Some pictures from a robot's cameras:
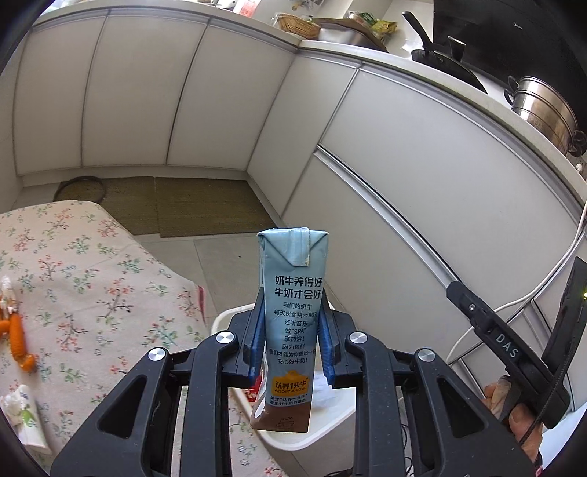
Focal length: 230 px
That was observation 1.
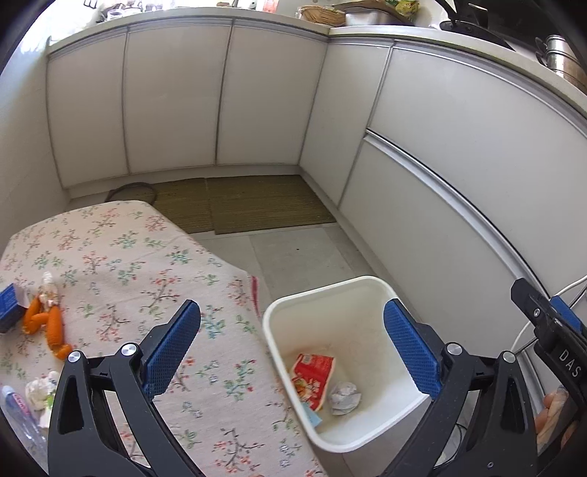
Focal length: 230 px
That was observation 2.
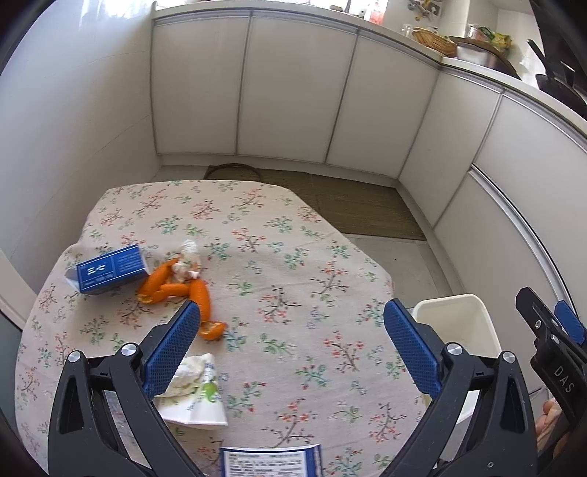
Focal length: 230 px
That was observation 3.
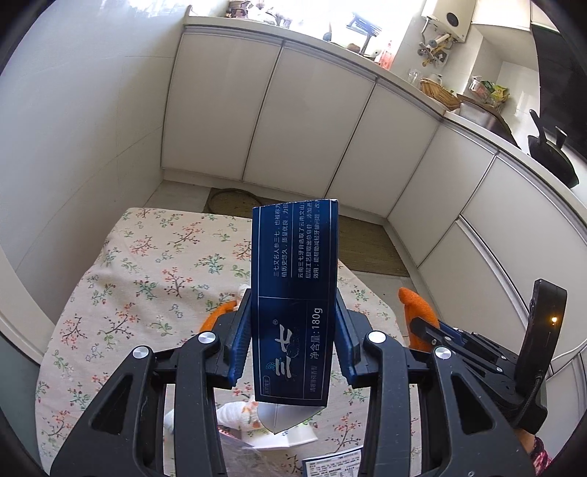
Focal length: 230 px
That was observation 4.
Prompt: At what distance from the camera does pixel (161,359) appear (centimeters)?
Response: 6.5

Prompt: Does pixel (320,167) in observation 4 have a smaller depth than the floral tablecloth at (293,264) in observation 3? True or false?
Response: false

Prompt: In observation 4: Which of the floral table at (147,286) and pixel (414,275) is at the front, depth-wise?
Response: floral table at (147,286)

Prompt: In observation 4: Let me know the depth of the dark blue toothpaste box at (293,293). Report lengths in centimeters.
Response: 10.1

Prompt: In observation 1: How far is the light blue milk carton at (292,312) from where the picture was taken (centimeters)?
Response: 9.5

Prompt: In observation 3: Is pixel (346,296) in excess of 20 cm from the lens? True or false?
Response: true

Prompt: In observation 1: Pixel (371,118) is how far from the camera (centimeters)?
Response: 53.0

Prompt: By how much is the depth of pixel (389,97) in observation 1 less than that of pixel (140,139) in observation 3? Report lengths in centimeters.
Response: 22.9

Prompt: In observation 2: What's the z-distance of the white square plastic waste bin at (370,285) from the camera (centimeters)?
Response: 36.6

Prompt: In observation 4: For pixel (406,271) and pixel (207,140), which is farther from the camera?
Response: pixel (406,271)

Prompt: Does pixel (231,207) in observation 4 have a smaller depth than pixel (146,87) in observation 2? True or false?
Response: false

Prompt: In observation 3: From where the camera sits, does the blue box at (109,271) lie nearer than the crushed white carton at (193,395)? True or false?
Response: false

